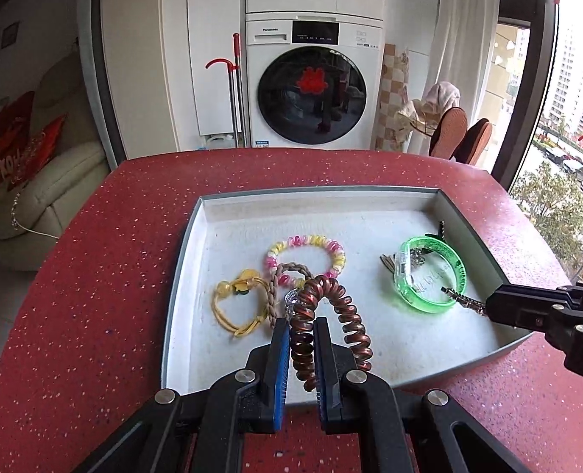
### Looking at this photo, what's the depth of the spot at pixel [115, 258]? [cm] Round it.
About 25 cm from the camera.

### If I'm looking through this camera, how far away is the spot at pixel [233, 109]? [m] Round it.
About 0.93 m from the camera.

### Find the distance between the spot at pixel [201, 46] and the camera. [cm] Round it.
I'd say 90 cm.

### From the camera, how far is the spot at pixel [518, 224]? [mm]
I'd say 302 mm.

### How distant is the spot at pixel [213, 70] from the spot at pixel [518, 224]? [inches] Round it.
~49 in

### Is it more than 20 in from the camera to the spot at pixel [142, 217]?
No.

